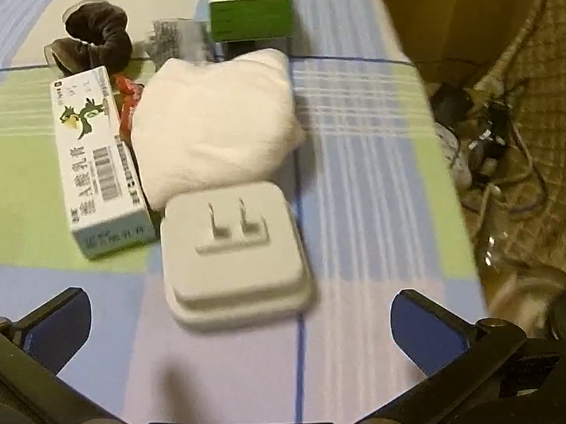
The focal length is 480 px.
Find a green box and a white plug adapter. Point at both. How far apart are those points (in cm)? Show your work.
Green box: at (250, 6), depth ~ 30.0 cm
White plug adapter: at (234, 259), depth ~ 20.2 cm
Gap in the image plane ~ 14.9 cm
Depth gap = 30.0 - 20.2 = 9.8 cm
Total distance = sqrt(gap in the image plane**2 + depth gap**2) = sqrt(14.9**2 + 9.8**2) = 17.8 cm
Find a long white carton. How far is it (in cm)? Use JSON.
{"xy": [102, 163], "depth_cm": 24.5}
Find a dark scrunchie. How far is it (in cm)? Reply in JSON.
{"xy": [96, 39], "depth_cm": 32.1}
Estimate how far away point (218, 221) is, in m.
0.212
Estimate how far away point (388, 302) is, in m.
0.217
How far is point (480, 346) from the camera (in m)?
0.078
